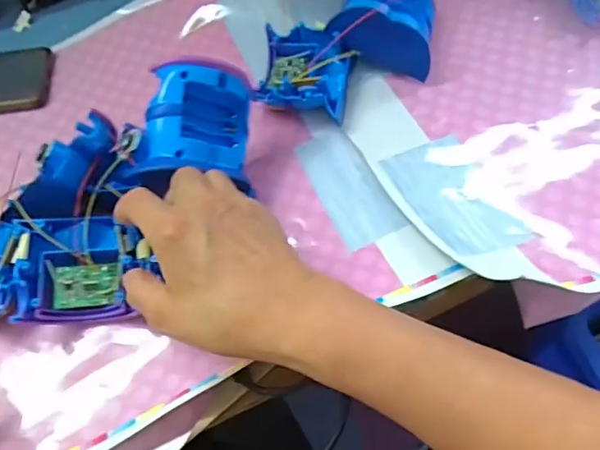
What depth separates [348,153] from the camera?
425 millimetres

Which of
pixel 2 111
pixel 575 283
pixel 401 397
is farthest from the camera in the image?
pixel 2 111

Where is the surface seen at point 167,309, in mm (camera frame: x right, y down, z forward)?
(-72, 46, 284)

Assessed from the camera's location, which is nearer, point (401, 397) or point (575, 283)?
point (401, 397)

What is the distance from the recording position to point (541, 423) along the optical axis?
25.7 cm

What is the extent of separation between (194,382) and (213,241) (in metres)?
0.113

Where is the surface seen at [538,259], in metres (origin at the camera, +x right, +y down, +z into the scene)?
(0.162, 0.024, 0.355)

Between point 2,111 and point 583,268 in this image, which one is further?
point 2,111

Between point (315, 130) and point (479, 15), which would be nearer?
point (315, 130)

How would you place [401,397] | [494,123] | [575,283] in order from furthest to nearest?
[494,123], [575,283], [401,397]

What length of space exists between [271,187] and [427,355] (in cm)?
19.5

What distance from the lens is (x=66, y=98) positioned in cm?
49.2

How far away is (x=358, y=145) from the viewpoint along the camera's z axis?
1.377 feet

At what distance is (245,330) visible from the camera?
26.8cm

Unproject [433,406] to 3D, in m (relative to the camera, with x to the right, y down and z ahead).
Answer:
(0.069, 0.093, 0.269)

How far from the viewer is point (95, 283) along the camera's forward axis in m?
0.371

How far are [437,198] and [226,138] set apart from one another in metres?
0.163

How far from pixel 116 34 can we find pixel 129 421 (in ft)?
1.230

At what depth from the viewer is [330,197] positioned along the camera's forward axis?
16.15 inches

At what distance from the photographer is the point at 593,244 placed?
0.370 meters

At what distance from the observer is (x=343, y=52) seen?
0.446m

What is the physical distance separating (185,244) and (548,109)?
32.5 cm

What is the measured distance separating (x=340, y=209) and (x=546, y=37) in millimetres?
258
